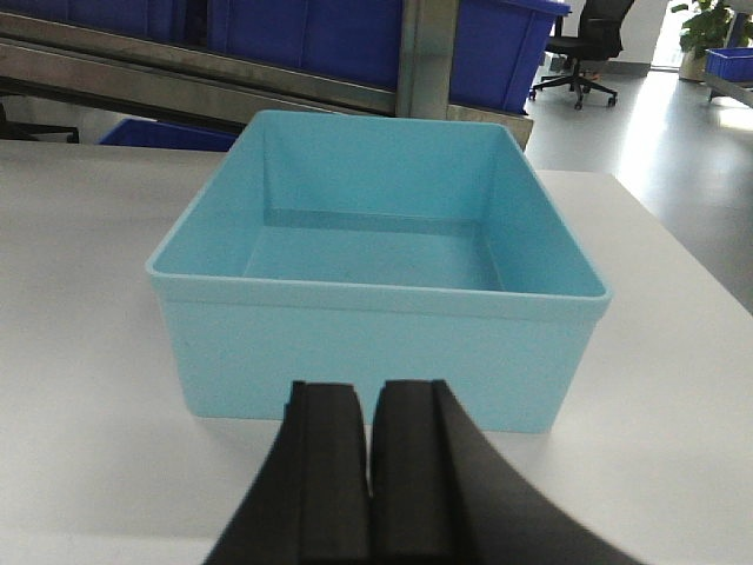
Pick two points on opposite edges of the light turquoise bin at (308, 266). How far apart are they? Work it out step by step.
Physical size: about 23.8 cm
Opposite edges: (150, 259), (601, 281)
Apparent size = sqrt((601 - 150)^2 + (281 - 259)^2) = 452 px
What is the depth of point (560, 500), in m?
0.32
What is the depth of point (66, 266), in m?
0.49
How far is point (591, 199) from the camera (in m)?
0.71
